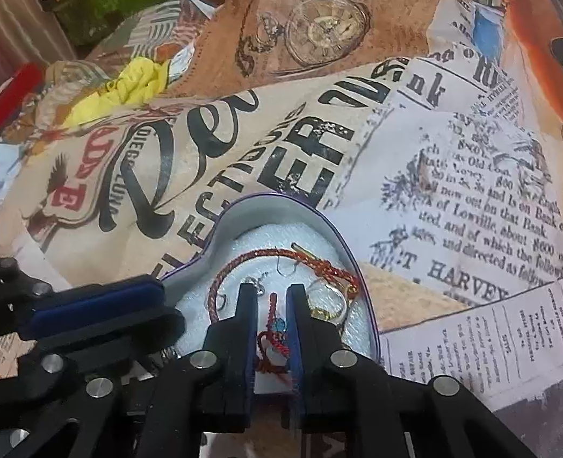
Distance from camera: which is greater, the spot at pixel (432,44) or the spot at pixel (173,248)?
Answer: spot at pixel (432,44)
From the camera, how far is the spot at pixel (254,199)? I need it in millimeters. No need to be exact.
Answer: 164
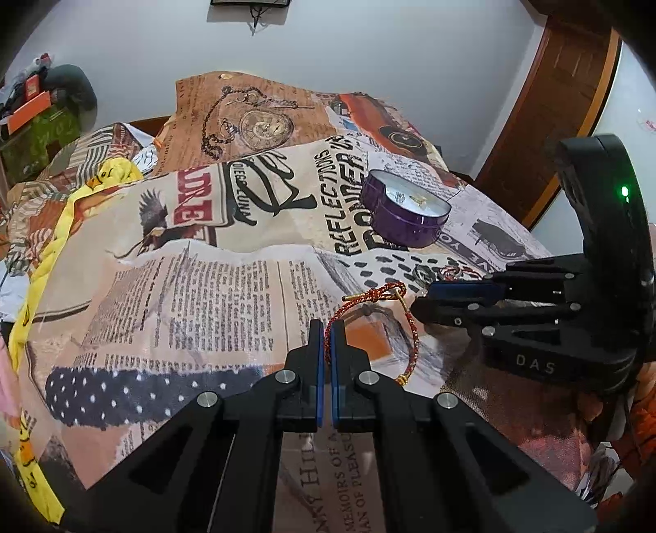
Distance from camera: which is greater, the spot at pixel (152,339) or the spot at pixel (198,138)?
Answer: spot at pixel (198,138)
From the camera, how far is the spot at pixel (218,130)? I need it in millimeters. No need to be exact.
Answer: 458
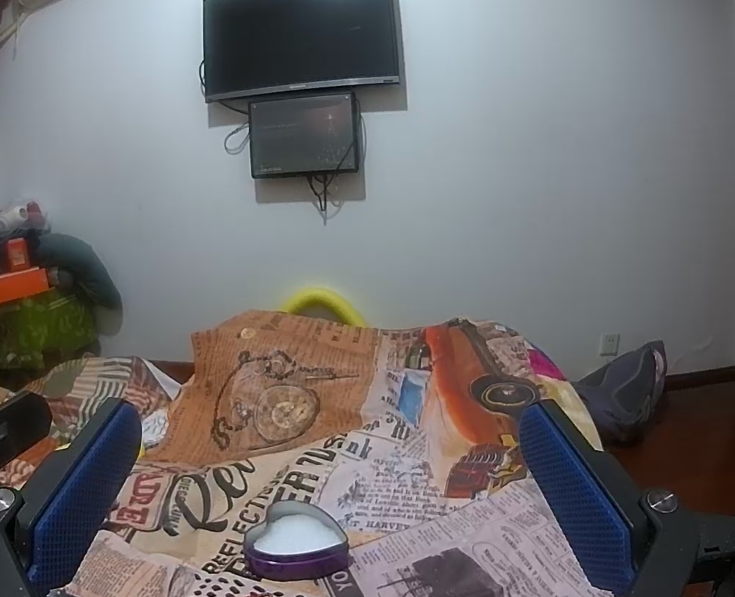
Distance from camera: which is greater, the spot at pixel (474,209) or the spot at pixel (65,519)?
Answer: spot at pixel (474,209)
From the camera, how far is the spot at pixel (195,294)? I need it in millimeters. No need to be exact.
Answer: 1767
